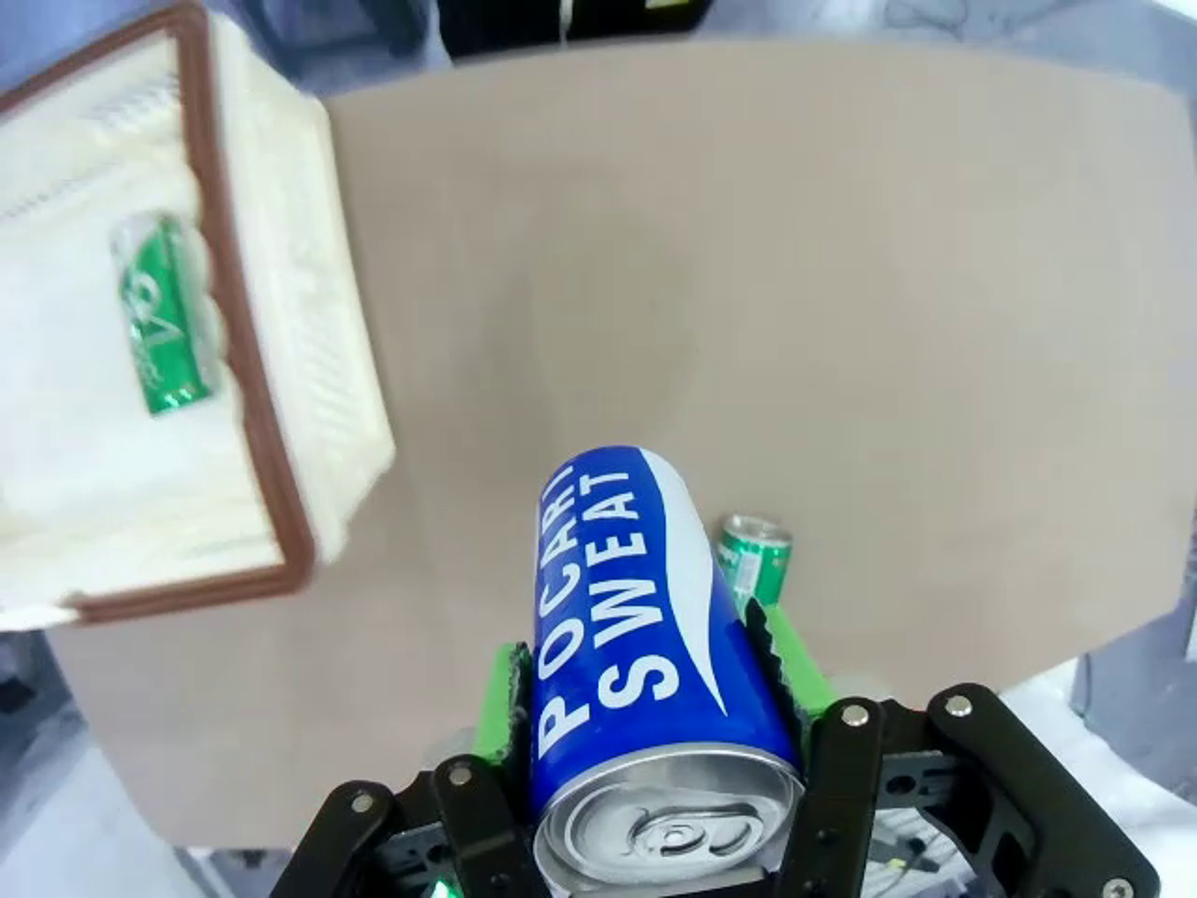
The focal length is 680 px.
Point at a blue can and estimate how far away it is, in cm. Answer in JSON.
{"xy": [663, 753], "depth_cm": 9.5}
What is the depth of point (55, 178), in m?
0.312
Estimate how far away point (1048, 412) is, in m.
0.509
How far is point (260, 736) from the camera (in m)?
0.503
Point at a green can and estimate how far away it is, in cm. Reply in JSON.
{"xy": [156, 257], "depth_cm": 35.5}
